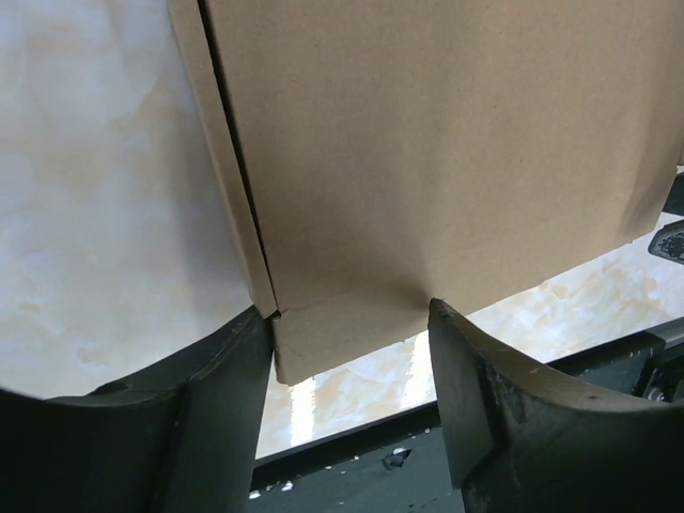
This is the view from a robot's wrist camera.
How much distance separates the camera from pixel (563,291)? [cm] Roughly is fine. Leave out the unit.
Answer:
25
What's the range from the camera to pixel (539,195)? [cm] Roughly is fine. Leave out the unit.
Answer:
16
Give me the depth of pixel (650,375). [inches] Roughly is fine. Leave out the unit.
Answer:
14
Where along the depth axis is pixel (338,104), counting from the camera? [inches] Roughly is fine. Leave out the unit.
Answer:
4
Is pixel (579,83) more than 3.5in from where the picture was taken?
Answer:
Yep
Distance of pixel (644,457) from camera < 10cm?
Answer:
Yep
